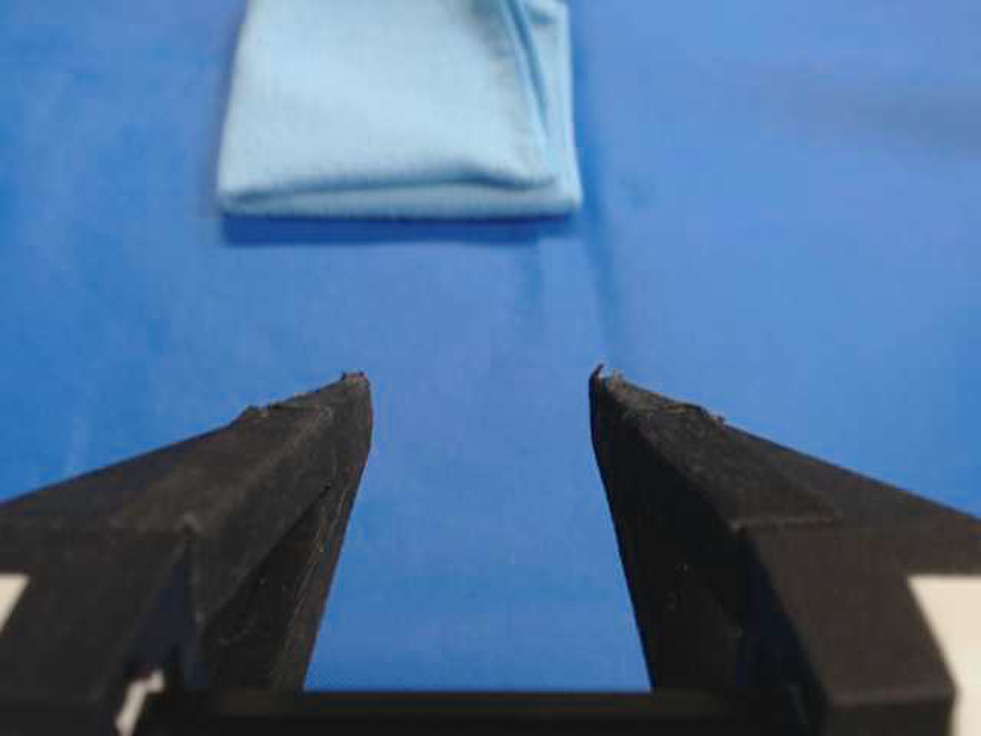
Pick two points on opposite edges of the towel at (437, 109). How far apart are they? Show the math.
True span ≈ 14.9 cm
Edges: (229, 109), (570, 109)
Span in the image = 570 − 229 = 341 px
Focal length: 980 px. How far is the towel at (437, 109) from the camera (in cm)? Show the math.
Depth = focal length × true span ÷ span in the image = 980 × 14.9 ÷ 341 = 42.8 cm
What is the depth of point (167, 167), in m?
0.414
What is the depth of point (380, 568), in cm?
31.1
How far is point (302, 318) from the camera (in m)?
0.368
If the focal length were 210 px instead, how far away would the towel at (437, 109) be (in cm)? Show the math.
Depth = focal length × true span ÷ span in the image = 210 × 14.9 ÷ 341 = 9.2 cm
